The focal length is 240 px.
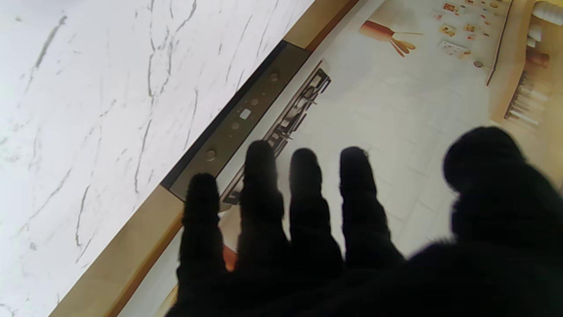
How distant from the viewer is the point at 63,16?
159 millimetres

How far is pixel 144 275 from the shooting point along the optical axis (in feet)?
1.507

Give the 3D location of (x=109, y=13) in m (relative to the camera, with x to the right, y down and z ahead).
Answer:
(-0.129, -0.113, 0.186)

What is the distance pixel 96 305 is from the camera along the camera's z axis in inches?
17.09

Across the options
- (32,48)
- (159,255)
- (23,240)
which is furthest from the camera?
(159,255)

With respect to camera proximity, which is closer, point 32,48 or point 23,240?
point 32,48

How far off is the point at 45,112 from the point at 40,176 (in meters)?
0.065

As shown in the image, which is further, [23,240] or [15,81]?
[23,240]

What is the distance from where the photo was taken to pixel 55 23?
0.157 m

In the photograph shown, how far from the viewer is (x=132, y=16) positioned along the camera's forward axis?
0.205 meters

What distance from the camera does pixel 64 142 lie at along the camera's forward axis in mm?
212

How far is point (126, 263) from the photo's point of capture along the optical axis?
46.3cm

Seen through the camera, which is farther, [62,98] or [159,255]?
[159,255]

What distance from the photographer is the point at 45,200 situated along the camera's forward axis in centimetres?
22.6

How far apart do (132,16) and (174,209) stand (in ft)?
1.243

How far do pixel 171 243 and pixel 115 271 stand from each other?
0.370 ft

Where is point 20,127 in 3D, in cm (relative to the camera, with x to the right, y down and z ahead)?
(-18.6, -2.2, 17.2)

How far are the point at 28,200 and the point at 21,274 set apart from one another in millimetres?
106

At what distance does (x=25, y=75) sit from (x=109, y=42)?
2.56 inches

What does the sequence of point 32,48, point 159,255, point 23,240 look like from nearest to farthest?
point 32,48 → point 23,240 → point 159,255

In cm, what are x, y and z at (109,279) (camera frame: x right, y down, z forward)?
(-31.2, 23.1, 45.1)

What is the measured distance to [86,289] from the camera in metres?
0.440

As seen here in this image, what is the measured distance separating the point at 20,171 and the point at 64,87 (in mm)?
78
